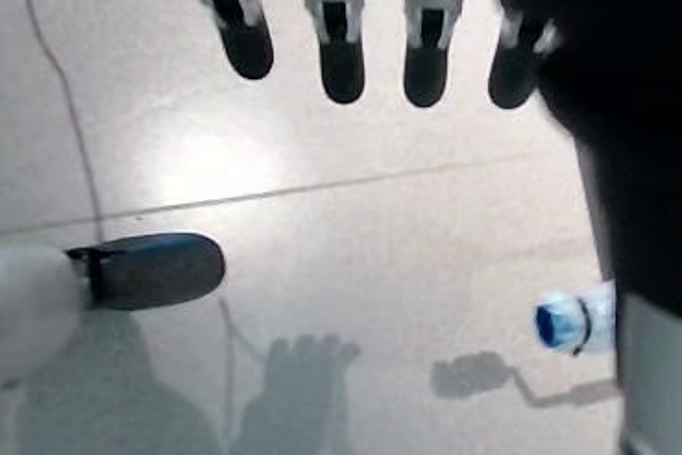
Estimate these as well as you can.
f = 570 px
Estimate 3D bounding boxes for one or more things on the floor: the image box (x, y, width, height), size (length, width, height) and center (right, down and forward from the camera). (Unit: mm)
- black shoe: [68, 233, 157, 78]; [123, 67, 34]; [-173, 43, 563] mm

